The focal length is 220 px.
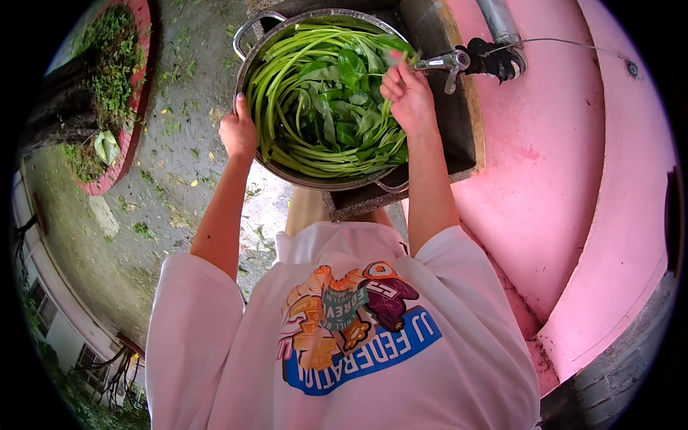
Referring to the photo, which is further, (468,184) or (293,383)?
(468,184)

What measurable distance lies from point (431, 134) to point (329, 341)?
311 mm

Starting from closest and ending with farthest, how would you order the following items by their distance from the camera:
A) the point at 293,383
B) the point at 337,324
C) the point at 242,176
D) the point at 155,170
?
the point at 293,383 < the point at 337,324 < the point at 242,176 < the point at 155,170

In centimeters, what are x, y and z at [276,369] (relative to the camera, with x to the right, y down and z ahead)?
(-5.9, 12.6, 14.9)

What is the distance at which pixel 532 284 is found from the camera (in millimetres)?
389

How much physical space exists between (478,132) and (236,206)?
1.860 ft

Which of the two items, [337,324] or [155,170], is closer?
[337,324]

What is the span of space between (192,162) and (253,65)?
1.260 meters

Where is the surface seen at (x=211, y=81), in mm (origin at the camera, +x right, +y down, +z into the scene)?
(-795, -823, 920)

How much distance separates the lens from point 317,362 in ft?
0.594

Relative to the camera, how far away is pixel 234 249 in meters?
0.283

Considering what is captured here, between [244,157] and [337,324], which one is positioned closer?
[337,324]

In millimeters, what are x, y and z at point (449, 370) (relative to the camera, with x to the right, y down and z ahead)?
(95, 137, 152)

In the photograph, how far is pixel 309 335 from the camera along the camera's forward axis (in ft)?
0.597

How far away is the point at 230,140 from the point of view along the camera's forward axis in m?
0.313

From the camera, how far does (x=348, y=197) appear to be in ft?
1.888

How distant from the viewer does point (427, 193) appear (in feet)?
1.018

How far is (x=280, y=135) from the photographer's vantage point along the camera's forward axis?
428 millimetres

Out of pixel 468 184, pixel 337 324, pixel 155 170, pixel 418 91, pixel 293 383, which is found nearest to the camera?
pixel 293 383

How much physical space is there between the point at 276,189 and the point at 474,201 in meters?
1.109

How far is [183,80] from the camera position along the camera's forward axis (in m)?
0.898

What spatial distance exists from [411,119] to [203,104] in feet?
4.390

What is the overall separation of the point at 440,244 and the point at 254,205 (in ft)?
4.312
